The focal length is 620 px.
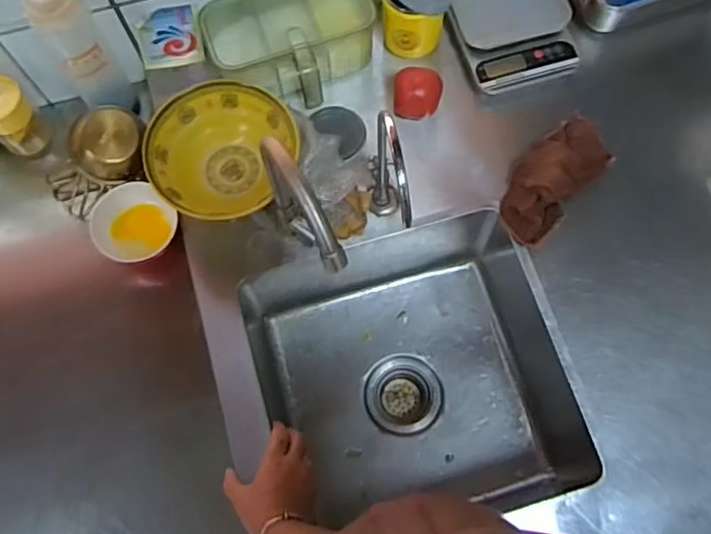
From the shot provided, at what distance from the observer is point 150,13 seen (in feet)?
2.628

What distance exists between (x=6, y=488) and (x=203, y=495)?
9.20 inches

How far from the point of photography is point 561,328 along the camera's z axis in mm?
759

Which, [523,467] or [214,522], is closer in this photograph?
[214,522]

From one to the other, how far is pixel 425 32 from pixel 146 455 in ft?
2.174

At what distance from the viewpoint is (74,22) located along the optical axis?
2.391 feet

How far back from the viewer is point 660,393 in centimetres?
73.2

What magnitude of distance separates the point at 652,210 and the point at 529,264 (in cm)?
16.5

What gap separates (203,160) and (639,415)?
617 millimetres

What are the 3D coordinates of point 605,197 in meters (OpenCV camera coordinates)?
(0.312, -0.087, 0.780)

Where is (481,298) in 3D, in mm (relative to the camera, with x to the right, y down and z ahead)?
(192, 48, 951)

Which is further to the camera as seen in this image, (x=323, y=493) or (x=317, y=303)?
(x=317, y=303)

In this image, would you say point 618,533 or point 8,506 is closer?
point 618,533

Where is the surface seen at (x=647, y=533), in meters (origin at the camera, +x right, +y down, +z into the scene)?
(0.318, 0.291, 0.681)

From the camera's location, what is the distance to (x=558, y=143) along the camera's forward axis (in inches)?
31.17

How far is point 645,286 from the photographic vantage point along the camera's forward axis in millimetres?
762

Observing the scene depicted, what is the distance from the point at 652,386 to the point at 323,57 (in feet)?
1.880

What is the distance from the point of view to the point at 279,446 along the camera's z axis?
0.709 metres

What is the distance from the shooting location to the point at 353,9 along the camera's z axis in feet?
2.735

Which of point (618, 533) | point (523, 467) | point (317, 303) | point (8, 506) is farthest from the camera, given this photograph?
point (317, 303)

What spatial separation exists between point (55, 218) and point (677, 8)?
3.119 feet

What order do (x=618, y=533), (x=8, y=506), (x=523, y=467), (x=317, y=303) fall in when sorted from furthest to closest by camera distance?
(x=317, y=303), (x=523, y=467), (x=8, y=506), (x=618, y=533)

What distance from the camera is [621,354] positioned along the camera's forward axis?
2.445 feet
